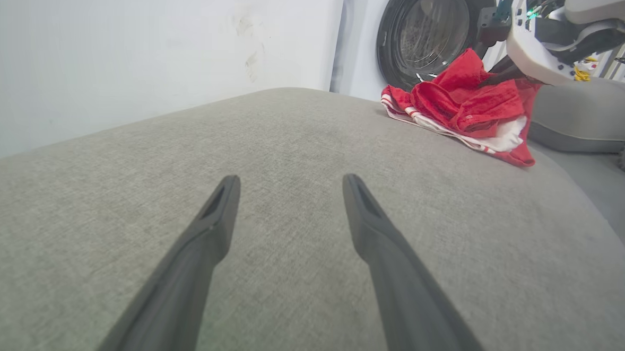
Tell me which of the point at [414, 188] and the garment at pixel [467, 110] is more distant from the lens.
I think the garment at pixel [467, 110].

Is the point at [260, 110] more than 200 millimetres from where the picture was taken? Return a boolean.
True

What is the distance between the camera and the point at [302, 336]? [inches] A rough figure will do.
Maybe 4 inches.

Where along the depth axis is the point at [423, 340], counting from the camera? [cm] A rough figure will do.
5 centimetres, roughly.

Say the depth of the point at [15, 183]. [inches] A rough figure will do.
The point at [15, 183] sits about 6 inches away.

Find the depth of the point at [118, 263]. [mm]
Depth: 115 millimetres.

